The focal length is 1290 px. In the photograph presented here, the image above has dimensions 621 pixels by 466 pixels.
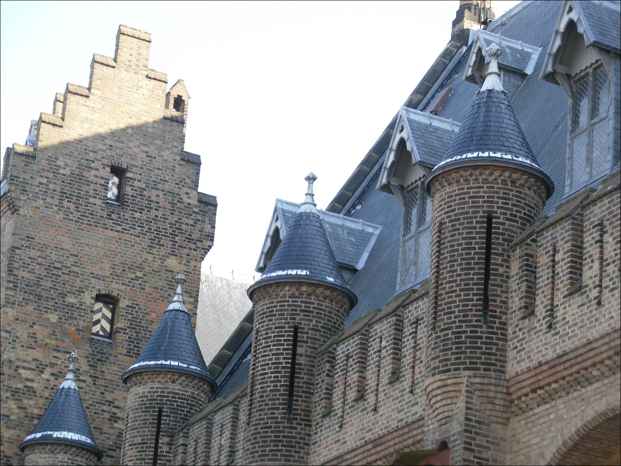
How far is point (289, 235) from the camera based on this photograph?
23484 millimetres

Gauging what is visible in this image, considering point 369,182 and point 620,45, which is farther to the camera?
point 369,182

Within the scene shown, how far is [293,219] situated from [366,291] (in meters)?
3.57

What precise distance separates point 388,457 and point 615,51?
6.88 meters

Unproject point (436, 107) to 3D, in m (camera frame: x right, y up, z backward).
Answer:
(2.78, 2.78, -28.50)

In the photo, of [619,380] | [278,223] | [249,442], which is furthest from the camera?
[278,223]

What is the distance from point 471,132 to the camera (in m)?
18.7

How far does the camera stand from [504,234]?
57.9 ft

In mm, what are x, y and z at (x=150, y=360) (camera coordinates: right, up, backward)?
(-3434, -2730, -27578)

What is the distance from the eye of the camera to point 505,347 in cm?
1689

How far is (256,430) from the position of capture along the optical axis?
21.8m

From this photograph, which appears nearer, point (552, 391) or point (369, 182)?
point (552, 391)

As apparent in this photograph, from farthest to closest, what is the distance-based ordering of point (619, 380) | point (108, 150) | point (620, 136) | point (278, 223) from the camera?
point (108, 150)
point (278, 223)
point (620, 136)
point (619, 380)

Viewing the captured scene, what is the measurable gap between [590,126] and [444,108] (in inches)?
351

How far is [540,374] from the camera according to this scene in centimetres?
1602

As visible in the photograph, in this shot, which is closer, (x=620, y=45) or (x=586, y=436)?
(x=586, y=436)

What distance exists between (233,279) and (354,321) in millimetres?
26570

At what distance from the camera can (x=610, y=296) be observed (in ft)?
49.3

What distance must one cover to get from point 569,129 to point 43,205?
16369 millimetres

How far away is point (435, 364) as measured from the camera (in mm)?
17250

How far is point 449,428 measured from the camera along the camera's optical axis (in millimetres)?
16844

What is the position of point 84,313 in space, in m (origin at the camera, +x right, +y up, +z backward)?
(-5.58, -1.98, -31.81)

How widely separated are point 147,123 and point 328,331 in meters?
13.8
